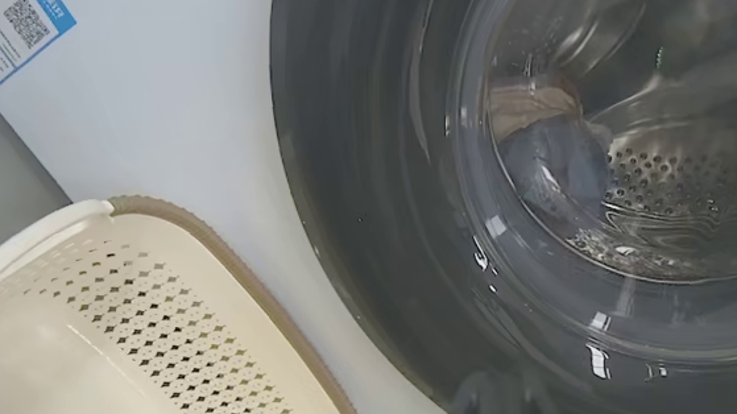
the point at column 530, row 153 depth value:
45.3 centimeters
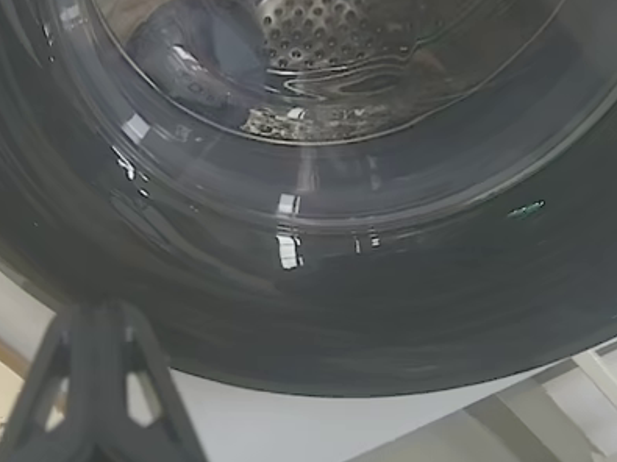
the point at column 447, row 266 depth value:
43.8 centimeters
